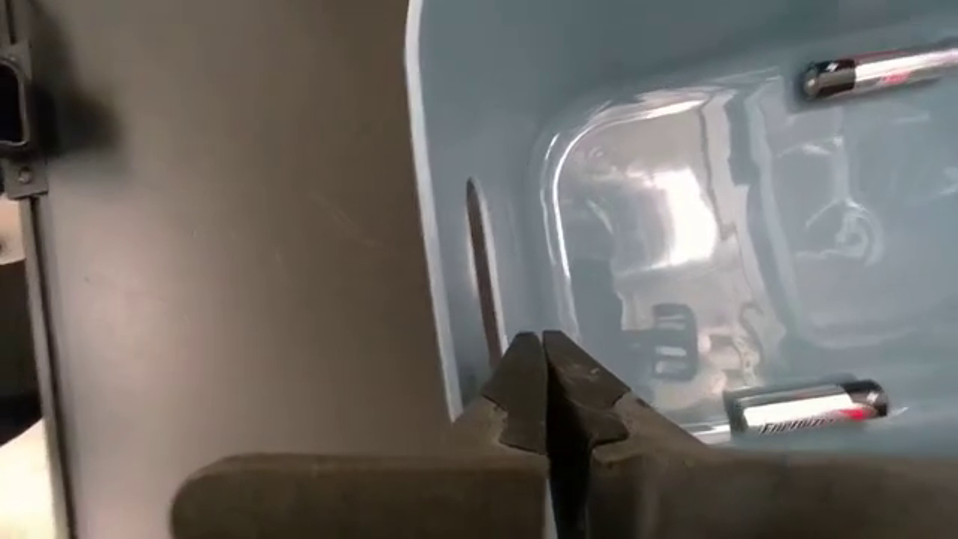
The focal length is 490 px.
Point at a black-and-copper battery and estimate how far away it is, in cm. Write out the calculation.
Position in the image: (853, 75)
Edge pixels: (877, 53), (883, 89)
Span in the image = sqrt((883 - 877)^2 + (89 - 53)^2) = 36 px
Physical span ≈ 1.4 cm
Distance = focal length * physical span / span in the image = 490 * 1.4 / 36 = 19.1 cm
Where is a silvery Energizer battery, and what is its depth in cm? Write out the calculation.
Position in the image: (767, 410)
Edge pixels: (806, 386), (809, 426)
Span in the image = sqrt((809 - 806)^2 + (426 - 386)^2) = 40 px
Physical span ≈ 1.5 cm
Distance = focal length * physical span / span in the image = 490 * 1.5 / 40 = 18.4 cm
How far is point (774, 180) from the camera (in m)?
0.20
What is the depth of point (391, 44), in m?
0.24
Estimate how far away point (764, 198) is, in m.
0.20
